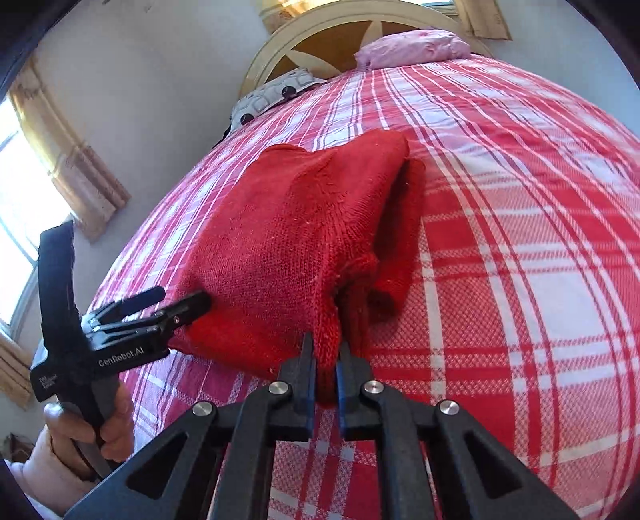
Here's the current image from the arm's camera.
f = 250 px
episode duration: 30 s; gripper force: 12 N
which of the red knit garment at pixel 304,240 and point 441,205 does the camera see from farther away Point 441,205
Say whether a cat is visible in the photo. No, there is no cat visible.
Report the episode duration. 30 s
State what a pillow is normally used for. Resting the head while sleeping
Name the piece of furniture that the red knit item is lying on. The bed
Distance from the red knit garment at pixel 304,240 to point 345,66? Roughly 169.3 centimeters
